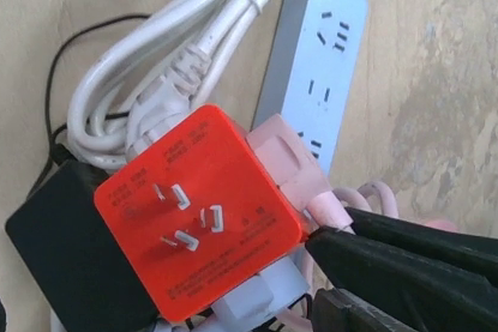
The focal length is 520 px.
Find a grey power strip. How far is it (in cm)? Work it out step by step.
Pixel: (325, 10)
Edges: (269, 59), (352, 78)
Apparent span = sqrt((352 - 269)**2 + (78 - 59)**2) = 85 px
Physical span ~ 4.9 cm
Distance from the camera = focal length * physical span / apparent span = 520 * 4.9 / 85 = 30.0 cm
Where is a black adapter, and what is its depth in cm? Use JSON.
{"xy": [95, 293], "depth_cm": 20.2}
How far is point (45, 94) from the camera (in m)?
0.241
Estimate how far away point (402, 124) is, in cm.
36.3
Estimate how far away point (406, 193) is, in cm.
37.1
